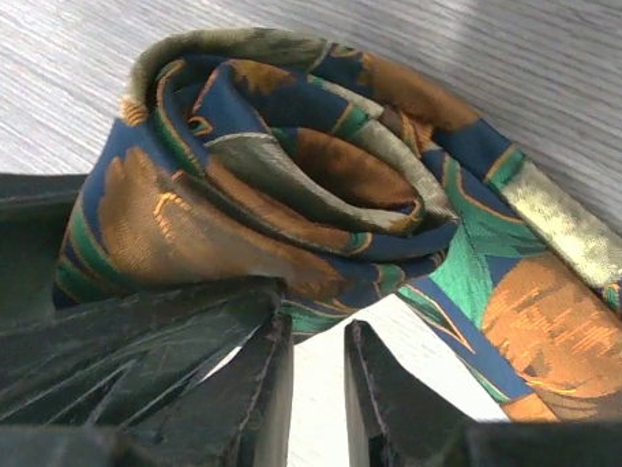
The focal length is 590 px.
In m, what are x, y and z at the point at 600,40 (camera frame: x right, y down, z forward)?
(0.062, -0.041, 0.124)

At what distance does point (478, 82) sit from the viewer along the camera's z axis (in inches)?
5.67

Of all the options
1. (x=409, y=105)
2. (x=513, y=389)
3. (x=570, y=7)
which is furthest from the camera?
(x=513, y=389)

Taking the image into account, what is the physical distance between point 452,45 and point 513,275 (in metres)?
0.062

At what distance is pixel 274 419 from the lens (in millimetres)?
101

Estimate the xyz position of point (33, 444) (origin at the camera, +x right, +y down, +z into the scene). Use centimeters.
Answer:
(-1.6, 1.2, 3.4)

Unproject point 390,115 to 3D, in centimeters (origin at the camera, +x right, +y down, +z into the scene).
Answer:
(1.9, -2.8, 14.2)

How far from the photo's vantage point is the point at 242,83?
120mm

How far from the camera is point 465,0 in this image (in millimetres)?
136

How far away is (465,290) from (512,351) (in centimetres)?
2.2

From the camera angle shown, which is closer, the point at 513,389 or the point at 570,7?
the point at 570,7

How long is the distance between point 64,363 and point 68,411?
0.013 m

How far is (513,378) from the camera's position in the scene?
0.567 feet

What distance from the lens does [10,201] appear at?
0.408 feet

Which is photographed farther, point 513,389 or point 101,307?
point 513,389

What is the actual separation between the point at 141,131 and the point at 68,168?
192 millimetres

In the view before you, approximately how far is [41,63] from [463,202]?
18.8cm

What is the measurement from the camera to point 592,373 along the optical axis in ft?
0.496

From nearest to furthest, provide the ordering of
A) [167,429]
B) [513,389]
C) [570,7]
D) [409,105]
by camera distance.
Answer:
[167,429] < [570,7] < [409,105] < [513,389]

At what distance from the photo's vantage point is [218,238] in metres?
0.108

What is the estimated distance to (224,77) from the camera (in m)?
0.114

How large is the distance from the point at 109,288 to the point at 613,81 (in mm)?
116

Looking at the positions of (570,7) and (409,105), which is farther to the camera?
(409,105)
